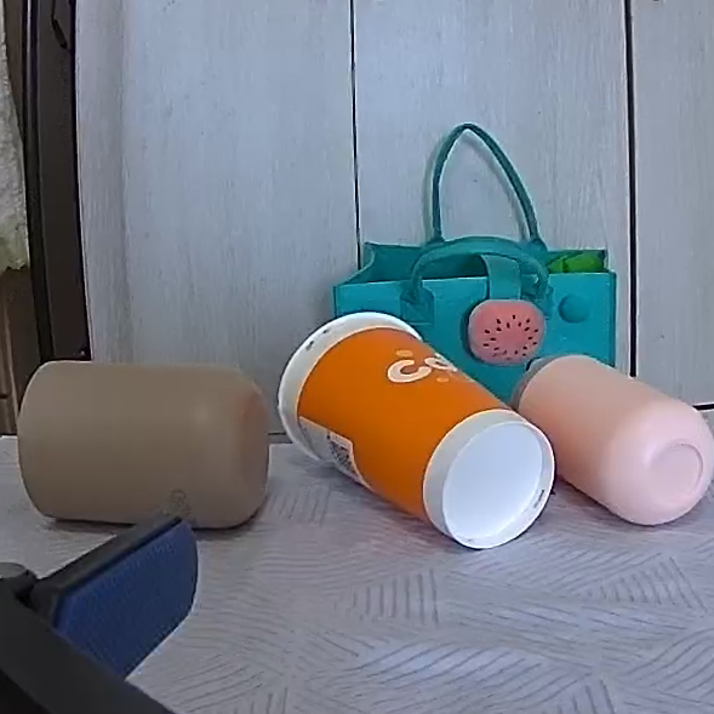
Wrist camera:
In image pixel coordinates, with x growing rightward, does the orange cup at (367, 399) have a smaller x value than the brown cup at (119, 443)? no
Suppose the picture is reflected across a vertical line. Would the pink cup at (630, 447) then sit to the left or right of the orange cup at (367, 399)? left
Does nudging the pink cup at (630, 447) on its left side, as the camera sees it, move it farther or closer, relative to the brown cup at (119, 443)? farther
